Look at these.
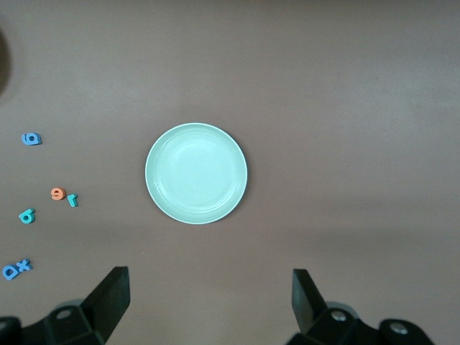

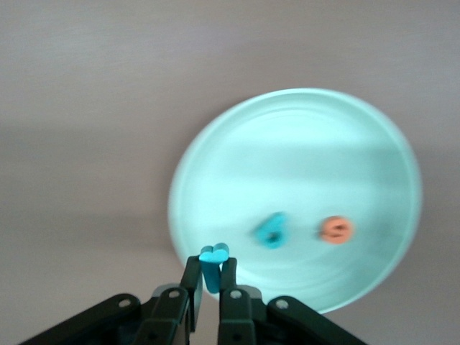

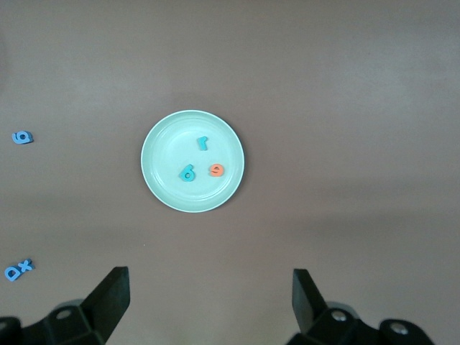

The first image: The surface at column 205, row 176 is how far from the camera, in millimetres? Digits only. 559
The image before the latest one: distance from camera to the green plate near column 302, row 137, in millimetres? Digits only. 229
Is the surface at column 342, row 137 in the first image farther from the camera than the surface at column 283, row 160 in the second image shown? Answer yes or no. Yes
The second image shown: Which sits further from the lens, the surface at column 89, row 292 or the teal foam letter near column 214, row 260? surface at column 89, row 292
